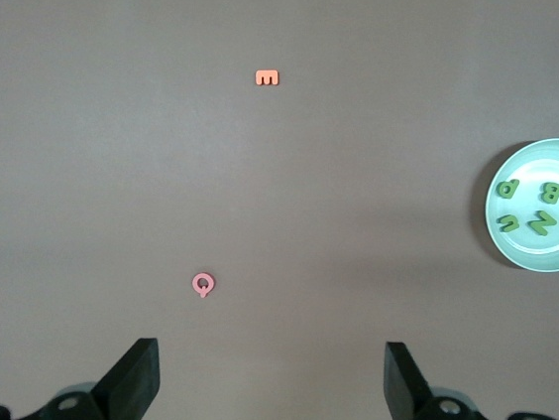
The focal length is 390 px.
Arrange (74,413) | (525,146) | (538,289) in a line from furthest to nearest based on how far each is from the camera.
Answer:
(538,289) → (525,146) → (74,413)

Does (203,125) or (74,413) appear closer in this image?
(74,413)

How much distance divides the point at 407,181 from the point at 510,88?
0.669ft

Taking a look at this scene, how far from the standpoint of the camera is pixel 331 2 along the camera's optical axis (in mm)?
555

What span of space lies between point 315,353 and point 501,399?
317mm

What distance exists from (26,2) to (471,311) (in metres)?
0.818

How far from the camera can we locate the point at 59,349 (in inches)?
24.95

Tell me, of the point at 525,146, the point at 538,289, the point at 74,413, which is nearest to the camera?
the point at 74,413

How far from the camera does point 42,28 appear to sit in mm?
579

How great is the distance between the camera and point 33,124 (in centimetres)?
59.5

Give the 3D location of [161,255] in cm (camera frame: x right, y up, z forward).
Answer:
(-18.5, -7.2, 60.9)

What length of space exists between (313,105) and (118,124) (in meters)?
0.295

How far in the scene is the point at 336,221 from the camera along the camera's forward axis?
590 mm

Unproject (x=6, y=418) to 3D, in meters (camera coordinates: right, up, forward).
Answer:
(-0.073, -0.056, 0.105)

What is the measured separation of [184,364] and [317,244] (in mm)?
293

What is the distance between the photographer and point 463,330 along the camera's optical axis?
59.9 cm

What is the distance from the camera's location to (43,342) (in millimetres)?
634

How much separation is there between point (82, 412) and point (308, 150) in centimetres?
50.7

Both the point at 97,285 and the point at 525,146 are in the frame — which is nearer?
the point at 525,146

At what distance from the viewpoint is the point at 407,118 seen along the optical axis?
568 millimetres

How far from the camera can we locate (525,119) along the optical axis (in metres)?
0.560

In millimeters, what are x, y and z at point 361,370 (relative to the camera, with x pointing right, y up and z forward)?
(133, -261, 614)

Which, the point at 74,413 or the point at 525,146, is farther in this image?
the point at 525,146
